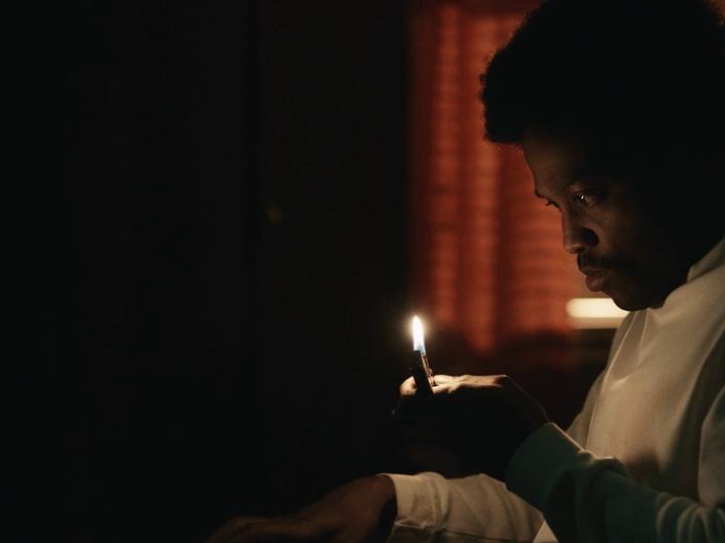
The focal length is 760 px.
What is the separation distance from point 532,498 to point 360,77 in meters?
2.08

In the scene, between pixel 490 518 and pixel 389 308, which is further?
pixel 389 308

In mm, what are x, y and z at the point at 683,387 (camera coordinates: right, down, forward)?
(364, 132, 835)

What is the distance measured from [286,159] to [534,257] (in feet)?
3.58

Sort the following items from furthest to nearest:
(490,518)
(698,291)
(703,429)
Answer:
(490,518) > (698,291) > (703,429)

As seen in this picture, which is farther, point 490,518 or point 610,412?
point 490,518

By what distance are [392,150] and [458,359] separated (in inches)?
34.1

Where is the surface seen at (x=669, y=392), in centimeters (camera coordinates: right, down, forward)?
(36, 14, 86)

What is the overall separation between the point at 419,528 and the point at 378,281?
1.50 metres

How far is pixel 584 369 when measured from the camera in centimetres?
310

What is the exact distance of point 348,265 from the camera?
8.55ft

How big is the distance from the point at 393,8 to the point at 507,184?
2.59 ft

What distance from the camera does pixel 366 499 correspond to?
3.88 ft

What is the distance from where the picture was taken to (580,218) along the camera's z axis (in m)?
0.94

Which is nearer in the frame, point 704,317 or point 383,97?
point 704,317

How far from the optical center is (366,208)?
266 centimetres

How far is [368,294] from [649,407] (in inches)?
69.8

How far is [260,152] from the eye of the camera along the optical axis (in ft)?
7.74

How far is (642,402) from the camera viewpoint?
906mm

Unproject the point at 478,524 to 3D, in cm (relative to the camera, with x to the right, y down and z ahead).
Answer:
(19, 41, 123)

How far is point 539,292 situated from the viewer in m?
2.96

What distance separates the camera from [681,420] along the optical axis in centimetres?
81

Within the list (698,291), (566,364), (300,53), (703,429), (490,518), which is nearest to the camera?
(703,429)
